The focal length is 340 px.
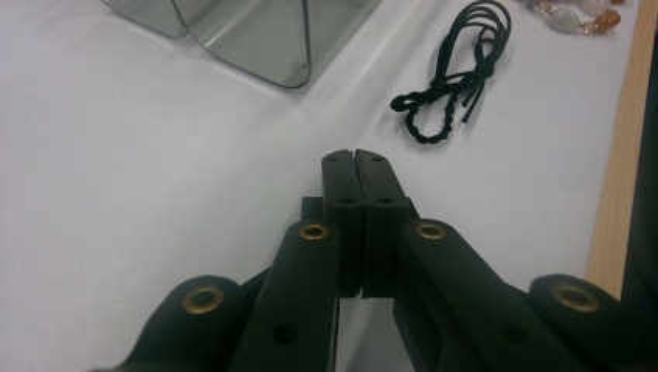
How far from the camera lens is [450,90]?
13.0 centimetres

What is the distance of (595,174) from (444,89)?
60mm

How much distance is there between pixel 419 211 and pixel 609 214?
2.51 inches

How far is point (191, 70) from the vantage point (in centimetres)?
14.3

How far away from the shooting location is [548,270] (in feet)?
0.334

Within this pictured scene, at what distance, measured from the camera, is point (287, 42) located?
0.484 ft

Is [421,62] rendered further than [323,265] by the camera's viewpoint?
Yes

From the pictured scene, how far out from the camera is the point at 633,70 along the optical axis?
14.0cm

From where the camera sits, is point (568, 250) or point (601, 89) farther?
point (601, 89)

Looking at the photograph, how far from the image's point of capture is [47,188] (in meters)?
0.118

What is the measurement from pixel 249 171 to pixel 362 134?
0.143ft

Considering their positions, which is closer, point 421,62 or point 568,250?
point 568,250

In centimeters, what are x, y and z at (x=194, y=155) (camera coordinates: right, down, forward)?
(-4.9, -1.1, 12.3)

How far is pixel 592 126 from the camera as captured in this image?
0.126 metres

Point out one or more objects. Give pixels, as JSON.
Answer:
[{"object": "knotted black cord", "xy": [450, 86]}]

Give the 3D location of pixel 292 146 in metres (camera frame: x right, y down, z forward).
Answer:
(-0.013, -0.015, 0.124)

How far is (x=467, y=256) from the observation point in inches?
2.63

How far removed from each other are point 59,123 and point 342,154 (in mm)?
113
